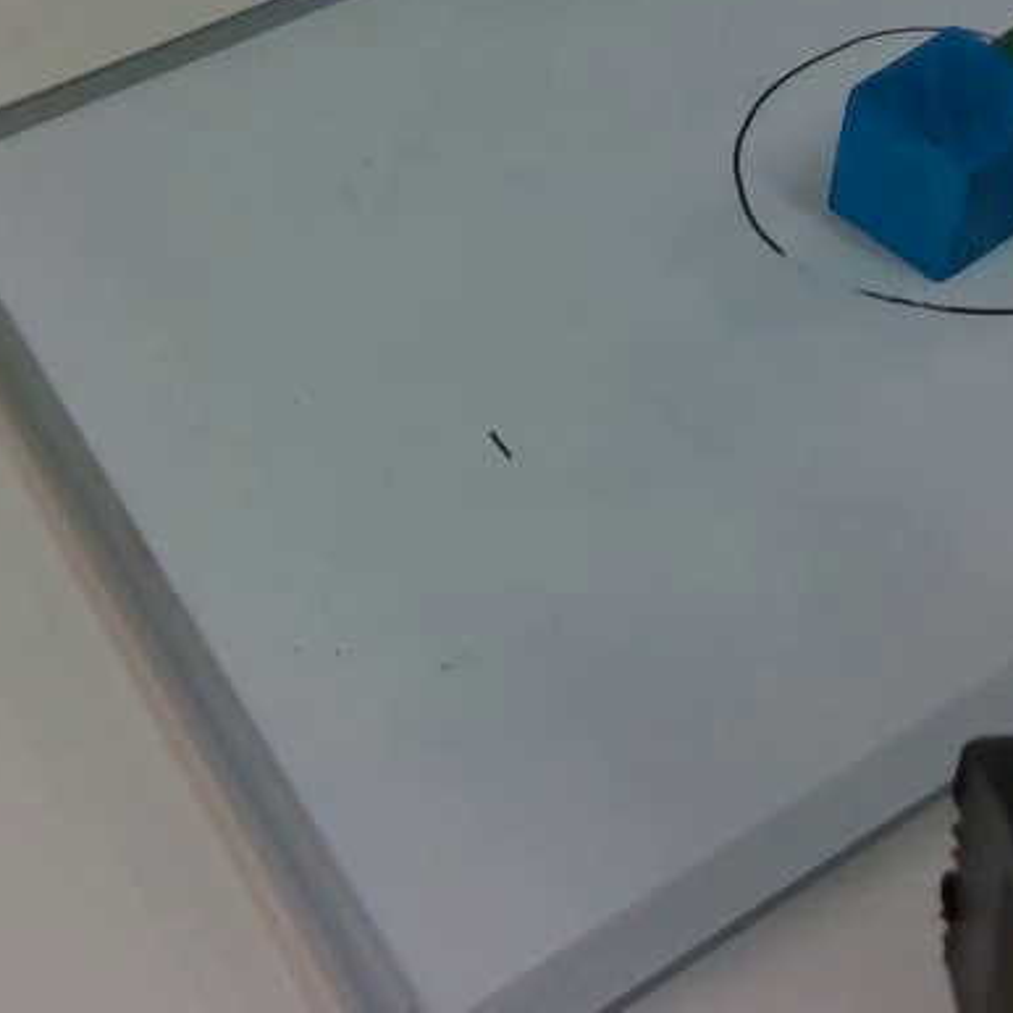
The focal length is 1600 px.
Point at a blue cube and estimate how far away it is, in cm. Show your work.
Location: (953, 135)
Edges: (890, 247), (1006, 56)
Size in pixels = √((1006 - 890)² + (247 - 56)²) = 223 px
Actual size ≈ 6.7 cm
Distance = focal length · actual size / size in pixels = 1600 · 6.7 / 223 = 48.1 cm
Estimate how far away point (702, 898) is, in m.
0.393
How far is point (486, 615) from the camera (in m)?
0.449
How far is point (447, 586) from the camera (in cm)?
45.6
